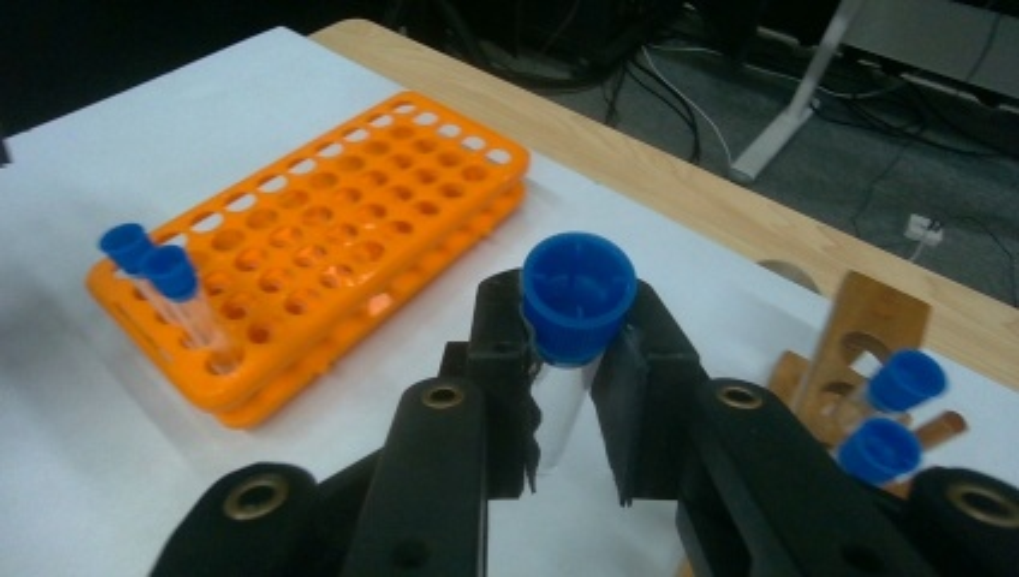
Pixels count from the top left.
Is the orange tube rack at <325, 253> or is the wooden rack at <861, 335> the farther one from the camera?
The orange tube rack

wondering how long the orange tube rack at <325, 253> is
24.0 cm

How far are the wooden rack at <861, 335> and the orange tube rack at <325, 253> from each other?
26.3 cm

